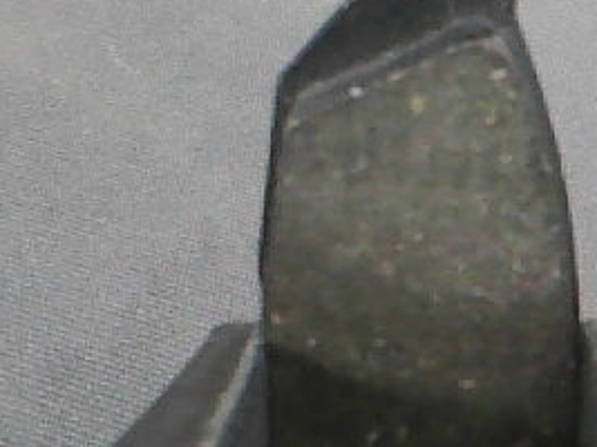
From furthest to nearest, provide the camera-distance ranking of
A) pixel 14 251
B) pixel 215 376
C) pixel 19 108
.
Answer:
pixel 19 108 > pixel 14 251 > pixel 215 376

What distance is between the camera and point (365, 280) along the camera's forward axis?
116 mm

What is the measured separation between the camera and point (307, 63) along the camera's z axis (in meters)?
0.116

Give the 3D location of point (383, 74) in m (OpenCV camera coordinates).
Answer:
(0.009, -0.015, 0.112)

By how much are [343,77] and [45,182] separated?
0.334 metres

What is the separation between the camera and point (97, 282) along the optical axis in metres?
0.401

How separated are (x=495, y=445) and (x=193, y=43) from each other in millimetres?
386

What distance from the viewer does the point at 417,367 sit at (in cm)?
11.8

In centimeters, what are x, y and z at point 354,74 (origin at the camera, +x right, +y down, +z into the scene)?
(0.6, -1.5, 11.3)

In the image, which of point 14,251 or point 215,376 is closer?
point 215,376

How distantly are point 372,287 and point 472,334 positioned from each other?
0.012 meters

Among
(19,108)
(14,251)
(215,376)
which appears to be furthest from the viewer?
(19,108)

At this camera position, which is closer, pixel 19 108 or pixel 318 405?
pixel 318 405

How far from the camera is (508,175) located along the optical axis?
0.114m

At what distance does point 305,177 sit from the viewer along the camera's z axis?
0.114 m

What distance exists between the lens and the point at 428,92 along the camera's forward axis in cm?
11.2

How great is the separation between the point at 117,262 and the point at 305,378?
0.969 feet

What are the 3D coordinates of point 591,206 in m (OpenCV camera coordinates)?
(0.114, -0.006, 0.426)

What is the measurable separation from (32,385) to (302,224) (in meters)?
0.278

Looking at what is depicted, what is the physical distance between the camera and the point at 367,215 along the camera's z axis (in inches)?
4.51

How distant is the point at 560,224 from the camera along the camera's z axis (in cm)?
11.5

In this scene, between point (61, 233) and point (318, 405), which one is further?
point (61, 233)

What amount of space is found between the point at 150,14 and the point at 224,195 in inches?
4.52
